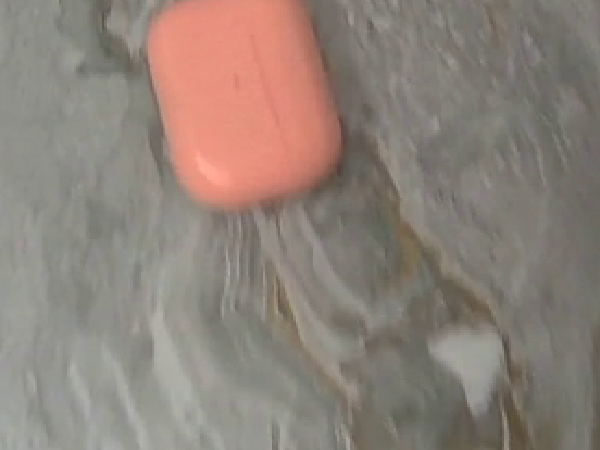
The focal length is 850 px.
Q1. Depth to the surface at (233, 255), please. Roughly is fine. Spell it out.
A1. nine inches

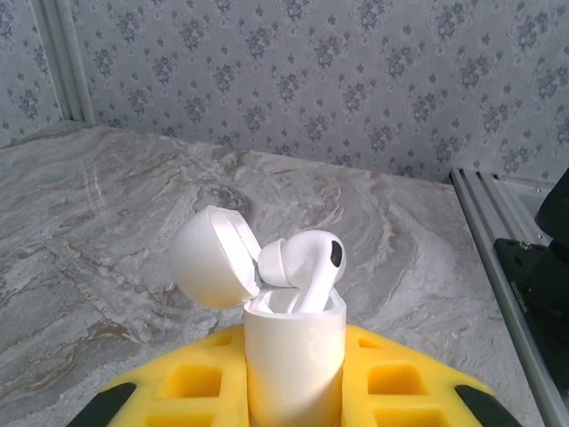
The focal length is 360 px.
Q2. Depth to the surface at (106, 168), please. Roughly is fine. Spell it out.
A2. twenty-one inches

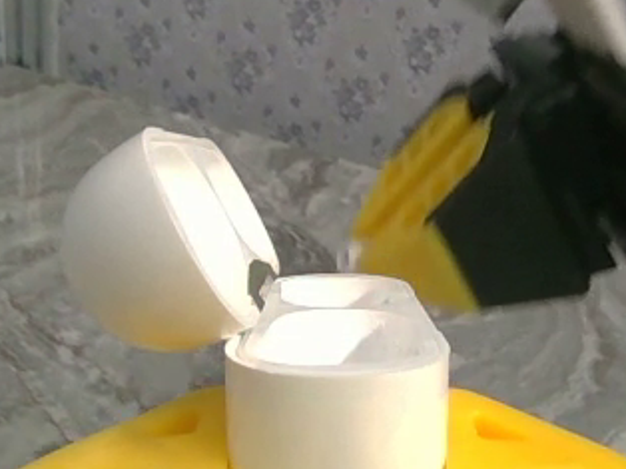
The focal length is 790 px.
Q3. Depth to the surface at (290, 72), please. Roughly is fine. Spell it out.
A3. thirty inches

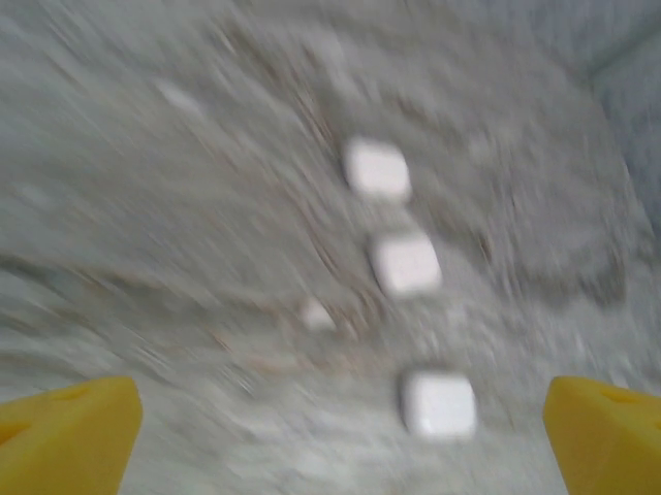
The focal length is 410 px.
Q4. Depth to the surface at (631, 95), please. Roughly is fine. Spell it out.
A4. twenty-seven inches

